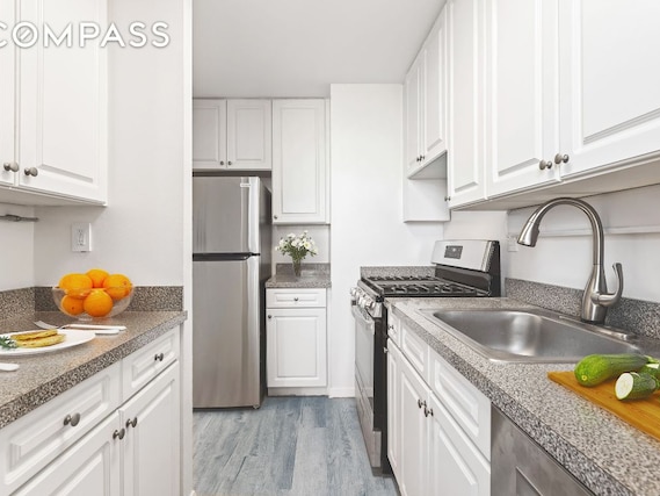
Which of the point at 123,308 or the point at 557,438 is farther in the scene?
the point at 123,308

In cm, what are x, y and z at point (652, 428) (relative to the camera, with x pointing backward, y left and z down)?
(-56, -46, 26)

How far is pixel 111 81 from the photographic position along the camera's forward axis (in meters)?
1.66

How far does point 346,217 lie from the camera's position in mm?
3081

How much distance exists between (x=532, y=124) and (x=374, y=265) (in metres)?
1.96

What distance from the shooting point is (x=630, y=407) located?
64 centimetres

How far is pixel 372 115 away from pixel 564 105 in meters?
2.16

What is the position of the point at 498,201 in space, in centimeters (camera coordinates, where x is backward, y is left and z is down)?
(-162, -69, -19)

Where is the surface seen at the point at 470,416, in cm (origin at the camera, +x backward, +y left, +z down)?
(-96, -34, 41)

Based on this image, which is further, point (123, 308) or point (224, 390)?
point (224, 390)

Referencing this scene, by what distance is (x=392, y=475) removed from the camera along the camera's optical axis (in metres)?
2.04

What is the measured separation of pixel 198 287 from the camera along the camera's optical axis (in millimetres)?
2794

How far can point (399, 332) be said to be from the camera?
1758mm

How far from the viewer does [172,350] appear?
1601 mm

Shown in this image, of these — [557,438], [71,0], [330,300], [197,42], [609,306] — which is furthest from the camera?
[330,300]

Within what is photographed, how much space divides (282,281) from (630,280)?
7.65ft

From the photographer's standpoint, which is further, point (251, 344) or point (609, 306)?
point (251, 344)

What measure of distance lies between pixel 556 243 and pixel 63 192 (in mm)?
1886

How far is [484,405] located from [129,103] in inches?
67.4

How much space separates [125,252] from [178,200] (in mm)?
310

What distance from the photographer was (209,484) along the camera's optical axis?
195cm

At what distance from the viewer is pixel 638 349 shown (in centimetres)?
103

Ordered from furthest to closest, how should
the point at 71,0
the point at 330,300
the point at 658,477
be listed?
the point at 330,300
the point at 71,0
the point at 658,477
